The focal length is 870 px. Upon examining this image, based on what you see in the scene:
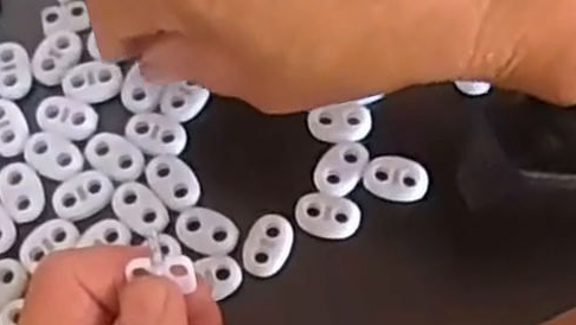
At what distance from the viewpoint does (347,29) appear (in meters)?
0.236

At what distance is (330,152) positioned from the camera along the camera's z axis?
319mm

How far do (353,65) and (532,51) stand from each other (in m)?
0.047

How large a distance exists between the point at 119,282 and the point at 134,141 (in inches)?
3.90

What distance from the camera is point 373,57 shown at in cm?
24.1

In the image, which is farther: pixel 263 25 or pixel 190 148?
pixel 190 148

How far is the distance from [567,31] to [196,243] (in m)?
0.145

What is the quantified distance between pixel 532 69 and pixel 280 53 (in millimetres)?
68

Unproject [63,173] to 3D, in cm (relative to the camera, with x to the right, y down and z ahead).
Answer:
(-8.2, 0.4, 31.7)

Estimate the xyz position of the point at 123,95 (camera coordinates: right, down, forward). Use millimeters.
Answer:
(-61, -25, 327)

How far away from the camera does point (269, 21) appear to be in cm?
23.9

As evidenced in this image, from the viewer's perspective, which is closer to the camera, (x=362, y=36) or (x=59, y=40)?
(x=362, y=36)

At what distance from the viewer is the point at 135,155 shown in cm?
31.9

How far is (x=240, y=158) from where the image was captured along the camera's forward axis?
13.69 inches

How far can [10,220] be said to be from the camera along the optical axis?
31.1cm

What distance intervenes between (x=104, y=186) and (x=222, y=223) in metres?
0.045

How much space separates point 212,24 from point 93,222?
102mm

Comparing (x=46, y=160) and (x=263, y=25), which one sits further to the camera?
(x=46, y=160)

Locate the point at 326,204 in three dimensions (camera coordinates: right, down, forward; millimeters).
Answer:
(14, 15, 311)

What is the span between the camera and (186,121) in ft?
1.067

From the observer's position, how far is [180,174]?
31.7 cm
